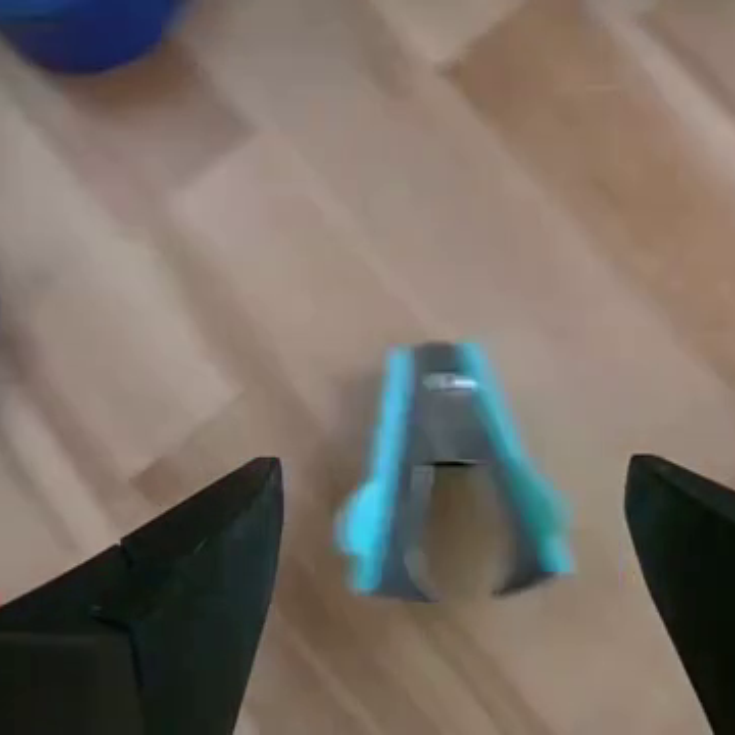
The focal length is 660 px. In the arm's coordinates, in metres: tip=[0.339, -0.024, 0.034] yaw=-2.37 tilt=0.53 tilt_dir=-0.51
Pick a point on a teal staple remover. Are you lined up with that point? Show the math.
Teal staple remover: pixel (448, 431)
Spot straight below the gripper: (475, 479)
Gap right in the image ≈ -0.006 m
Gap up in the image ≈ 0.010 m
Image right, in the arm's axes = (cos(yaw), sin(yaw)) = (cos(-2.37), sin(-2.37)) = (-0.717, -0.697)
Image up, in the arm's axes = (-sin(yaw), cos(yaw)) = (0.697, -0.717)
Move = gap right × image right + gap up × image up = -0.006 × (-0.717, -0.697) + 0.010 × (0.697, -0.717) = (0.011, -0.003) m
Target = tip + move = (0.339, -0.024) + (0.011, -0.003) = (0.350, -0.027) m
Length of the move = √(0.011² + (-0.003)²) = 0.011 m
Lined up (within 0.02 m)? 0.011 < 0.02, so yes
